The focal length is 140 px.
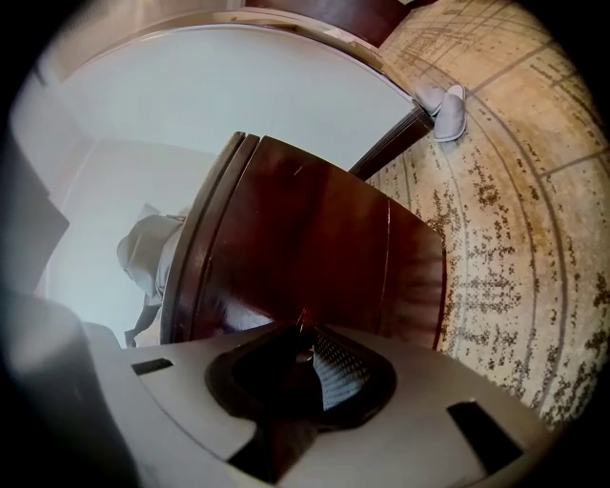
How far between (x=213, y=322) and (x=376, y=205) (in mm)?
198

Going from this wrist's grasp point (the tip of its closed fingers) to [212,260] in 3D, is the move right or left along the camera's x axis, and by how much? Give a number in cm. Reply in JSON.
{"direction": "left", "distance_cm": 6.6}

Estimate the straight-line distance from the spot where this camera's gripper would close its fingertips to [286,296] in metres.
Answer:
0.026

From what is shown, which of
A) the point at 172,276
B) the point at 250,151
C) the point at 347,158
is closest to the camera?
the point at 172,276

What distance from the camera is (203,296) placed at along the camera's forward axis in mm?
96

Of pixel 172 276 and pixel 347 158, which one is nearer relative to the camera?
pixel 172 276

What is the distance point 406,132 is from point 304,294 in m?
0.647

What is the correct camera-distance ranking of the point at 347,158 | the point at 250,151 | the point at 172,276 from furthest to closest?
the point at 347,158, the point at 250,151, the point at 172,276

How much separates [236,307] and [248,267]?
0.134ft

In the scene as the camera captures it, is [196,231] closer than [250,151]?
Yes

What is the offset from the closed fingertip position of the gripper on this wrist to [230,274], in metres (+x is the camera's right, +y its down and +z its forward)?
(-0.052, -0.032, -0.001)

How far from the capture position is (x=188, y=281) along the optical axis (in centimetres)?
9.4

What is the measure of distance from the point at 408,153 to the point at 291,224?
0.607m

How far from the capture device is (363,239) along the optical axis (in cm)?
14.6

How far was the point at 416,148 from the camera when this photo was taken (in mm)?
388

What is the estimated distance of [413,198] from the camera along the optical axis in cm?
38.5

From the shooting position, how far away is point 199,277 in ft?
0.318

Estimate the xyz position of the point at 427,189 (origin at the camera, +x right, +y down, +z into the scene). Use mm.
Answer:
(364, -177, 338)

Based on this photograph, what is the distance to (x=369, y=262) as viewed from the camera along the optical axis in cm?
14.8

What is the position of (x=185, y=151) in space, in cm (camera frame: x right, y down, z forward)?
(-71.9, -58.5, 61.9)

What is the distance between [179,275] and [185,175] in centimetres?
87.2

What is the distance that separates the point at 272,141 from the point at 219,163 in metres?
0.059

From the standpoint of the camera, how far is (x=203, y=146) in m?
0.634

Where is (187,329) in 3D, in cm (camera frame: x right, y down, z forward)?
(-9.4, 6.5, 8.7)

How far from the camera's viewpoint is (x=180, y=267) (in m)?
0.094
